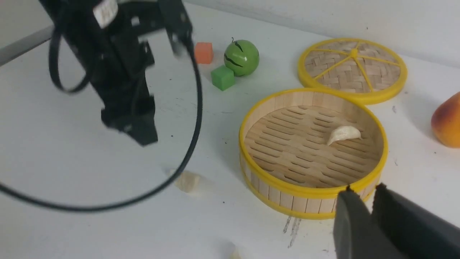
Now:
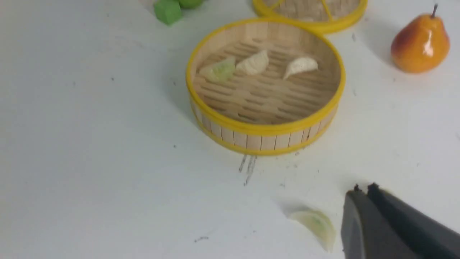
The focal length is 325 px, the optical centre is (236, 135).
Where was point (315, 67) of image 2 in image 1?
[358, 135]
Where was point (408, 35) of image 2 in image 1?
[447, 110]
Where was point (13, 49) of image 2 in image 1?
[87, 104]
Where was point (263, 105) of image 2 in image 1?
[308, 168]
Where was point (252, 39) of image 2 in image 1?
[298, 107]
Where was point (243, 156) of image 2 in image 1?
[288, 218]
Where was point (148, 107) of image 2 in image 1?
[201, 163]
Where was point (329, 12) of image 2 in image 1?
[370, 85]
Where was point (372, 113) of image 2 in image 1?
[414, 183]
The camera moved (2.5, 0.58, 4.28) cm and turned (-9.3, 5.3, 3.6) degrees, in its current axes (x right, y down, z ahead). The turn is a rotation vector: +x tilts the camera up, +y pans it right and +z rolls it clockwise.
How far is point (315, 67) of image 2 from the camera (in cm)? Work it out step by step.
In image 1: (358, 135)
Lens distortion: small
Without the rotation = (358, 135) rotated by (9.3, -5.3, -3.6) degrees = (324, 76)
Disparity in x = 324 - 315 = 9 px, too small to triangulate
Estimated depth: about 48.7 cm
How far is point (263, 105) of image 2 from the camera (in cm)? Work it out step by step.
In image 1: (308, 168)
Lens distortion: small
Without the rotation = (308, 168) rotated by (9.3, -5.3, -3.6) degrees = (277, 111)
Disparity in x = 277 - 263 = 14 px
Pixels from centre = 277 - 236 = 41 px
Depth = (focal length * move right - pixels from centre * move ahead) / disparity = (325 * 2.5 - 41 * 4.28) / 14 = (812.5 - 175.48) / 14 = 637.02 / 14 = 45.5 cm
